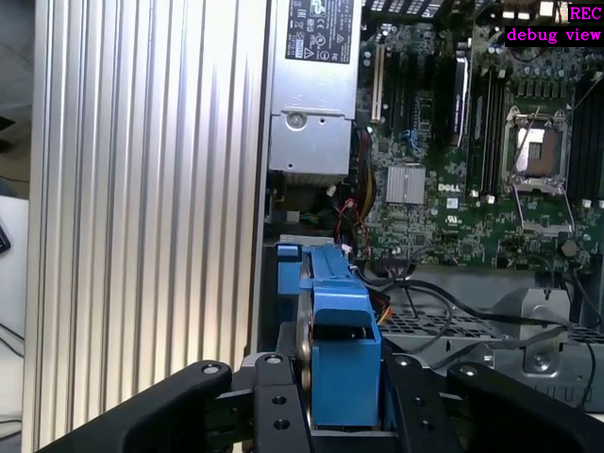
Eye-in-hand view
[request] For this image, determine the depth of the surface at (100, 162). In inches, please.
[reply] Estimated at 17.7 inches.
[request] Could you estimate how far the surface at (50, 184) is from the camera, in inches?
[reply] Looks like 17.7 inches.
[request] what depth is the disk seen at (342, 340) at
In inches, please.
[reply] Close to 4.6 inches.
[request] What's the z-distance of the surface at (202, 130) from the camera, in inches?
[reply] About 17.9 inches.
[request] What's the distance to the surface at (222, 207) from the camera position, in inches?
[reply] The camera is 18.1 inches from the surface at (222, 207).
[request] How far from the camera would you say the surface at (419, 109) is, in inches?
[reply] About 17.2 inches from the camera.
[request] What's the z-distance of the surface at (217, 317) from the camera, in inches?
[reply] It's about 18.3 inches away.
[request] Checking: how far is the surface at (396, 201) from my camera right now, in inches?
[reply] Looks like 17.2 inches.
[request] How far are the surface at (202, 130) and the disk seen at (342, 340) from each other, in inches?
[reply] Straight line: 15.6 inches.
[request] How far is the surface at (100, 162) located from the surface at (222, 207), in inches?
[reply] My estimate is 6.2 inches.
